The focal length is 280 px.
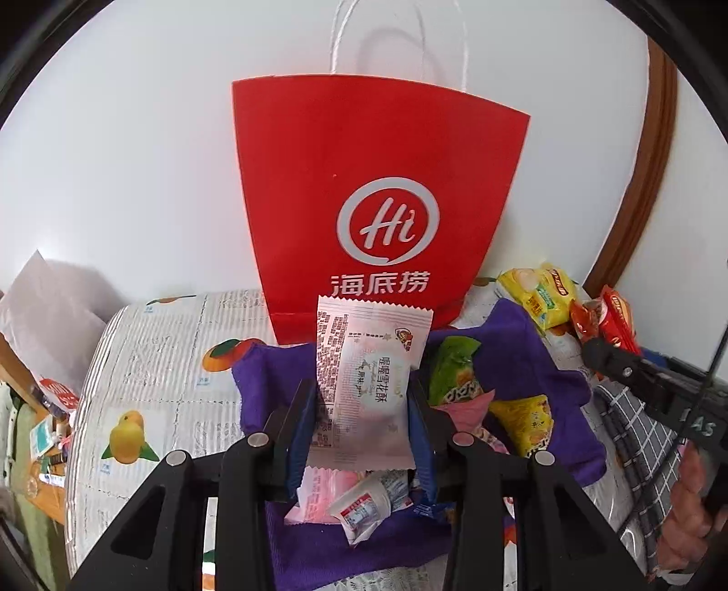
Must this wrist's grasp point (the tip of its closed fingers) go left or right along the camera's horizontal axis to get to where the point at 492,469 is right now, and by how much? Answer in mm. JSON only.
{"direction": "right", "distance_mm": 37}

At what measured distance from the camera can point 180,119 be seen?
198mm

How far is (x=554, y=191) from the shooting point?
1.117 feet

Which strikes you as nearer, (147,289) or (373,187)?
(373,187)

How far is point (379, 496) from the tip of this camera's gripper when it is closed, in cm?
9.1

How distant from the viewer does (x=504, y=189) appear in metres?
0.20

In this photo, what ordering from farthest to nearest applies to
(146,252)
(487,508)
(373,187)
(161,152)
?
1. (146,252)
2. (161,152)
3. (373,187)
4. (487,508)

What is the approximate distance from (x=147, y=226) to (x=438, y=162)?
0.35 meters

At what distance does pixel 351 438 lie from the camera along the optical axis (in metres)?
0.11

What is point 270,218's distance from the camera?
19.6cm

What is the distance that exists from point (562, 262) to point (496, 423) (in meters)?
0.41

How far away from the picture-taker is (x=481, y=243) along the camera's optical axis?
0.25 metres

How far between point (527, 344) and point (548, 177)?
0.882 ft

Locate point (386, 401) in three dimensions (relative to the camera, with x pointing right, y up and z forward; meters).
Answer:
(0.011, -0.034, 0.107)

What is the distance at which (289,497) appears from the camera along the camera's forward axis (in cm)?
6.5

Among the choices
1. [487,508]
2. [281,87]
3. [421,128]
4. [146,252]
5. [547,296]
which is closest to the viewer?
[487,508]

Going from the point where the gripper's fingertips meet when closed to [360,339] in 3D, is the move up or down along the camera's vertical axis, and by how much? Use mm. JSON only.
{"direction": "up", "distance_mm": 25}

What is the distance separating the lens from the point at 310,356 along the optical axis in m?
0.27

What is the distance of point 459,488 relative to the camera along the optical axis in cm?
6.4

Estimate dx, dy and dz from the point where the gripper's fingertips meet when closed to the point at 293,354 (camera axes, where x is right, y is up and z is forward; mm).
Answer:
(-63, -3, 134)

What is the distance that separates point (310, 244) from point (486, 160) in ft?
0.53

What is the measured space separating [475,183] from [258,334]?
0.28m

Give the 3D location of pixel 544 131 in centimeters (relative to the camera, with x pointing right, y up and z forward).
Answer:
(26.5, 26.3, 26.4)

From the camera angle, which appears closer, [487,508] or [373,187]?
[487,508]

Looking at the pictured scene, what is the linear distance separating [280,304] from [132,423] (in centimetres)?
22.3

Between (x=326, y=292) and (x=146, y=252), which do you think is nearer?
(x=326, y=292)

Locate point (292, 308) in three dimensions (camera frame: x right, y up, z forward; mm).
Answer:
(-67, 7, 275)
